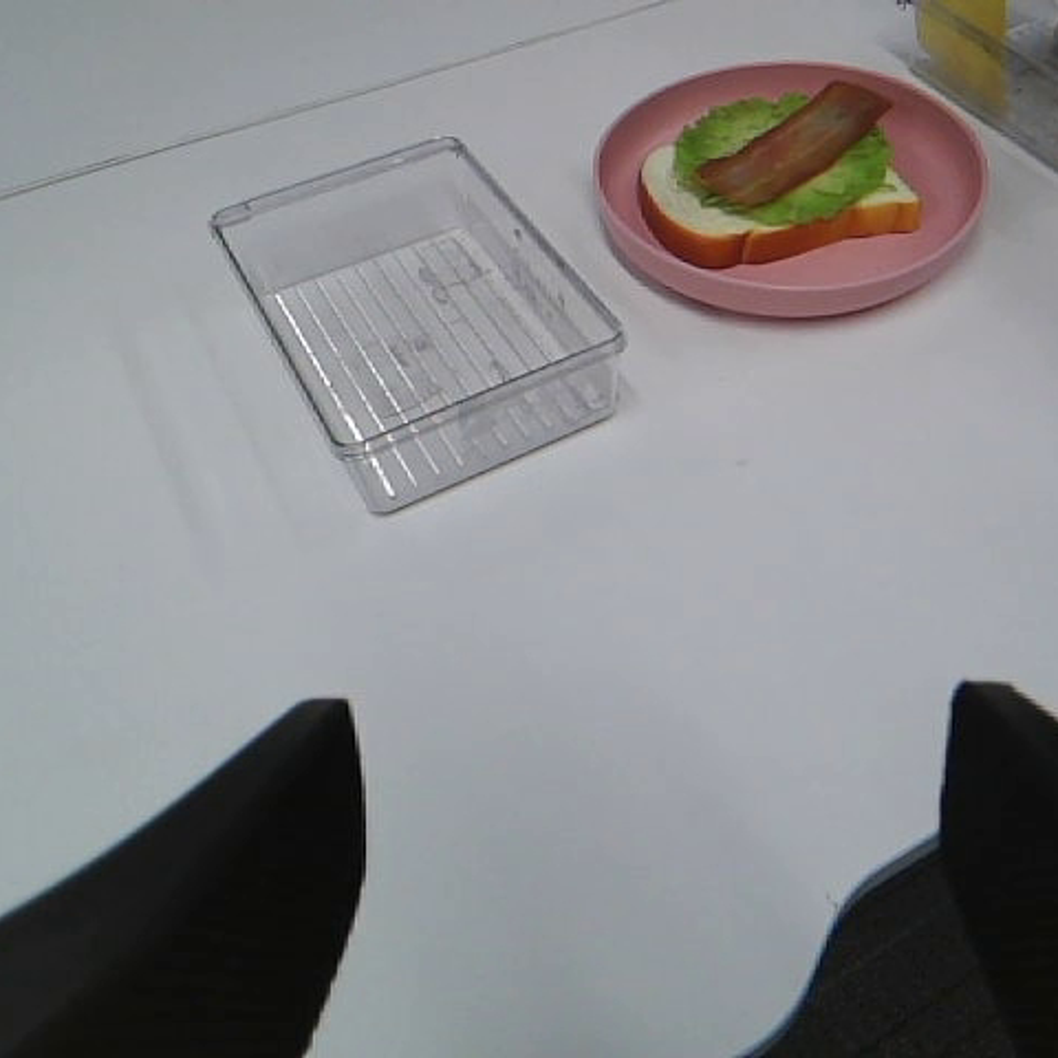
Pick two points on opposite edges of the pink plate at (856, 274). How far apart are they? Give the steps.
Physical size ≈ 20.5 cm
Edge pixels: (598, 189), (986, 189)
Size in the image = 986 - 598 = 388 px
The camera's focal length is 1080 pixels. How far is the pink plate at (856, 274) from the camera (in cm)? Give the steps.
Distance from the camera = focal length * physical size / size in the image = 1080 * 20.5 / 388 = 57.1 cm
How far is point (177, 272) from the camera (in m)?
0.584
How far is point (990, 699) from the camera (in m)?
0.111
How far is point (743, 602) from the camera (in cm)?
43.5
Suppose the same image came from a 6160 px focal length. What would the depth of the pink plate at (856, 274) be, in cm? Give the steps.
Distance from the camera = focal length * physical size / size in the image = 6160 * 20.5 / 388 = 325.5 cm
